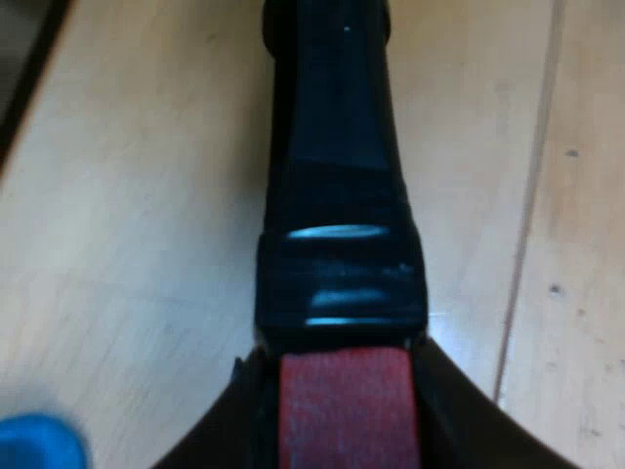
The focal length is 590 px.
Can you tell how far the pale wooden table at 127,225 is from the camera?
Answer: 28.6cm
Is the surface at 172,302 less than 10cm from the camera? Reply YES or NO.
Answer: NO
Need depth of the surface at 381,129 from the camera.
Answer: 10.2cm
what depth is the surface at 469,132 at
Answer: 29.7cm
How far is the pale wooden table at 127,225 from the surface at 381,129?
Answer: 21.1cm
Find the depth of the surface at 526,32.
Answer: 31.4cm
